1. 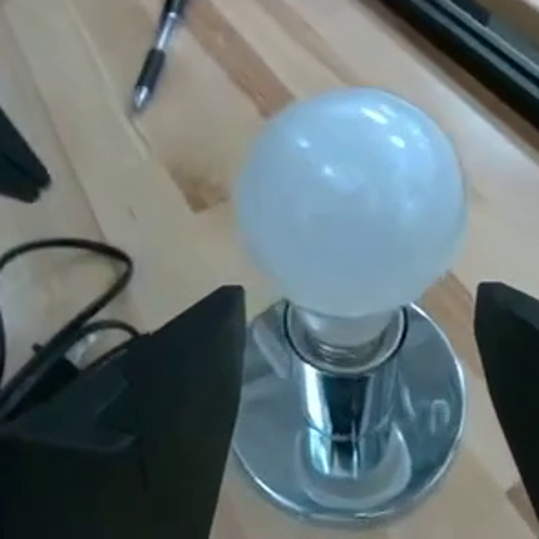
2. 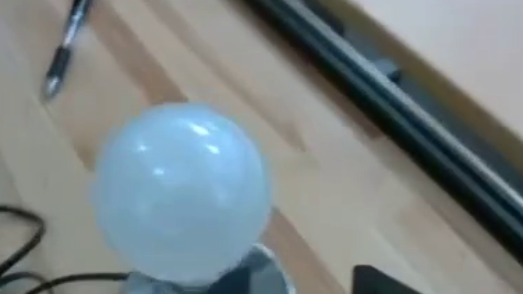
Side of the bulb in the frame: left.
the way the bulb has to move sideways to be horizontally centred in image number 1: left.
